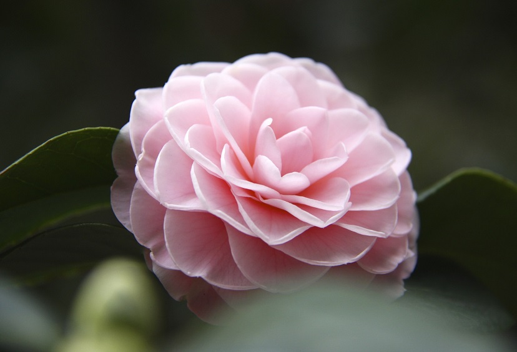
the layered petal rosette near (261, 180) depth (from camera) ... 19.9 centimeters
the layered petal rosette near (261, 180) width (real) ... 8.5 centimeters
